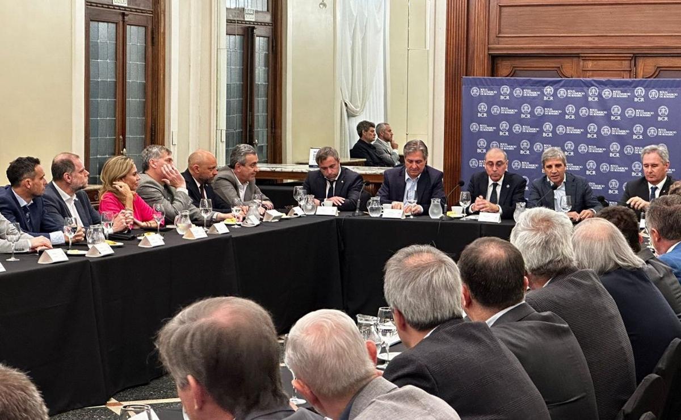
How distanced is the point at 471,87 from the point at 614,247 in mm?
5576

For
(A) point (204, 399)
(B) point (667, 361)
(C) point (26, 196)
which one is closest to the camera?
(A) point (204, 399)

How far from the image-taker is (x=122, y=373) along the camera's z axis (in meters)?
4.84

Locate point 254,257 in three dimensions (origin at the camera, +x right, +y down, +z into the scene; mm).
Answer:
(-531, 293, 5848)

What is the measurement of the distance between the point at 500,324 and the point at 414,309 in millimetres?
338

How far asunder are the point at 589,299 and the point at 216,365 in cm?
159

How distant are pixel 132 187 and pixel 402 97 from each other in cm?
493

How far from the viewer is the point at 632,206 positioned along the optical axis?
641cm

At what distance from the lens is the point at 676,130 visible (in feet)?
26.3

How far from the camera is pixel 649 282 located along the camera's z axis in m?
3.26

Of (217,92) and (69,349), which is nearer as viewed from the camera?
(69,349)

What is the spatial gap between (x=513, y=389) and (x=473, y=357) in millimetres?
116

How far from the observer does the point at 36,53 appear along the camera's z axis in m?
7.43

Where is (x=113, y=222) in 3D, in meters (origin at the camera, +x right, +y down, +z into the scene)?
(-1.29, 0.07, 5.36)

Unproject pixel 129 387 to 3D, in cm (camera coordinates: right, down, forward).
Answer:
(-110, 93, 495)

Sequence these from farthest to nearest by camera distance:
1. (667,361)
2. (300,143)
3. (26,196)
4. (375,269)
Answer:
(300,143) > (375,269) > (26,196) > (667,361)

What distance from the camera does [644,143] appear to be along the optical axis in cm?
811

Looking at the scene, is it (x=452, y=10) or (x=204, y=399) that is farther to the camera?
(x=452, y=10)

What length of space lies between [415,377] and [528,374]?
0.44 m

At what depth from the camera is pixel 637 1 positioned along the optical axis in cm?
845

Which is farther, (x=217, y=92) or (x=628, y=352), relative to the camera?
(x=217, y=92)

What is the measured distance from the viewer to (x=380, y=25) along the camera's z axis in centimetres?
1100

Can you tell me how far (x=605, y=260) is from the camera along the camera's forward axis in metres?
3.28
